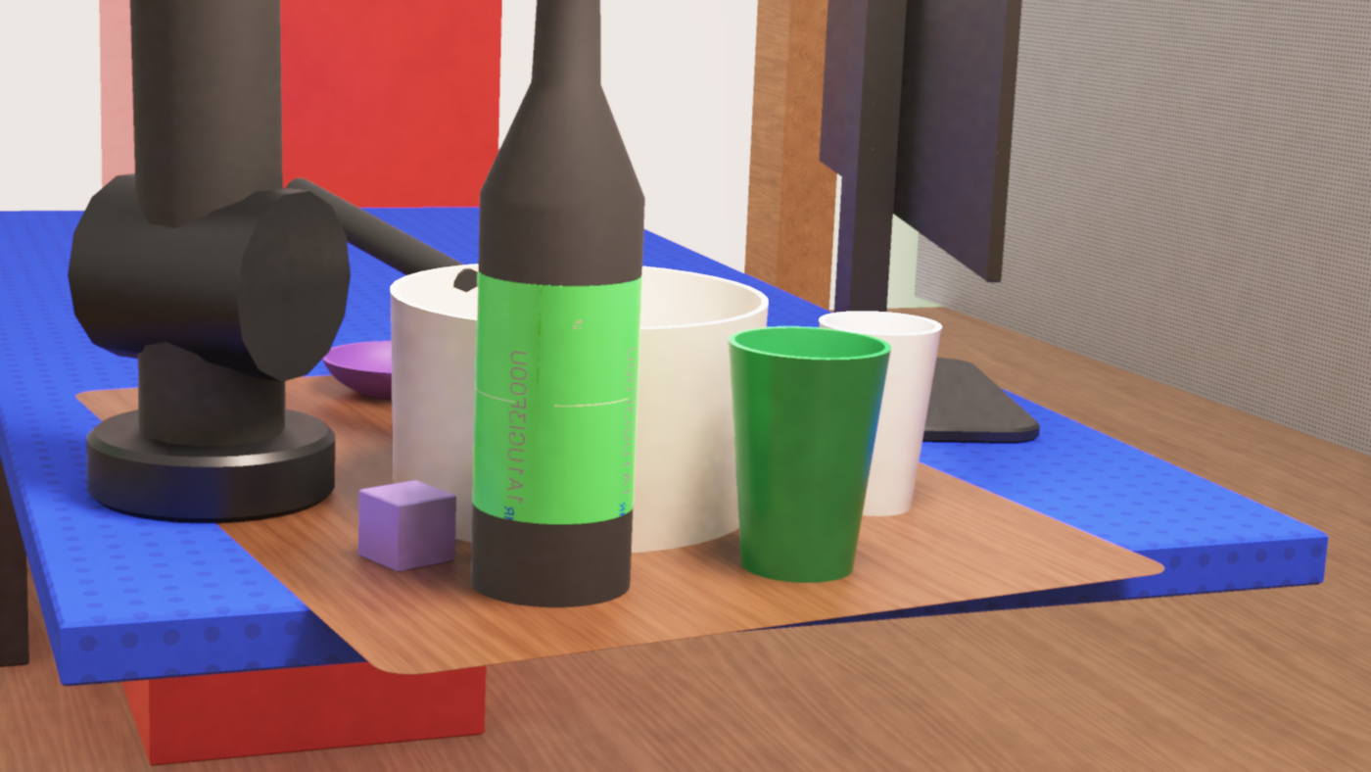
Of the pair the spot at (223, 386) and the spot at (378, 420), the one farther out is the spot at (378, 420).
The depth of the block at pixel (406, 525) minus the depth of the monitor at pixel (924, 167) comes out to -0.27 m.
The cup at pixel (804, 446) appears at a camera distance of 1.04 m.
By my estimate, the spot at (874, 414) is 1.05 m from the camera.
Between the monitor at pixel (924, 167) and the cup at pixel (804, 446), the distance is 0.34 m.
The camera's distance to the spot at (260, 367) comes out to 1.11 m.
